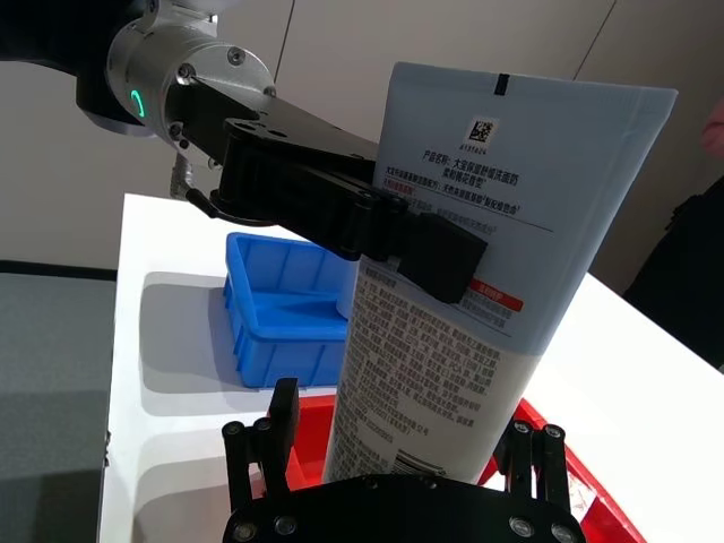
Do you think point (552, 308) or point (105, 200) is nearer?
point (552, 308)

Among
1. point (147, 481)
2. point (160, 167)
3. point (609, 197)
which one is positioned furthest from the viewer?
point (160, 167)

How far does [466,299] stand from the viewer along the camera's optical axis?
0.135m

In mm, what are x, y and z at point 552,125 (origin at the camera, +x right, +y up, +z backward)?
(46, 36, -107)

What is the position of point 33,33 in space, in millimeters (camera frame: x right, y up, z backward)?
(-187, 136, -249)

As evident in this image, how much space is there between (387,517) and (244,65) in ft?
0.631

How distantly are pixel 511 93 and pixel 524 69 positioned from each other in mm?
1617

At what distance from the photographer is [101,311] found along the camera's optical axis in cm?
128.5

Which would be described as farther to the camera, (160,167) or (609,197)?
(160,167)

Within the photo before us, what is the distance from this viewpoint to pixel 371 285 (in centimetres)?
14.1

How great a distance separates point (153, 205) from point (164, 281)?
0.609ft

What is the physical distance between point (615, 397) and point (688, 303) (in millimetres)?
1006

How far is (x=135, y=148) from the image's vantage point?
49.95 inches

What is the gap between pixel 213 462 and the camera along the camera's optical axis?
0.341 m

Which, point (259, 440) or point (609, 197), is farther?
point (259, 440)

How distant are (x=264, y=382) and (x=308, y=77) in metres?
1.153

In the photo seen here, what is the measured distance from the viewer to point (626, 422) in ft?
1.881

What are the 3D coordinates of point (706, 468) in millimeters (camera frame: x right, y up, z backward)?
(424, -243, -546)

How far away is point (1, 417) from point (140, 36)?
1.098m

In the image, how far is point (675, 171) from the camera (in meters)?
2.028

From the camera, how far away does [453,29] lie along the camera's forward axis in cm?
137.8

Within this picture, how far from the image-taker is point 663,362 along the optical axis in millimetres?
740

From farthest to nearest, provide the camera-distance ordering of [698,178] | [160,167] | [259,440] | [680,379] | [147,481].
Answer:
[698,178]
[160,167]
[680,379]
[147,481]
[259,440]
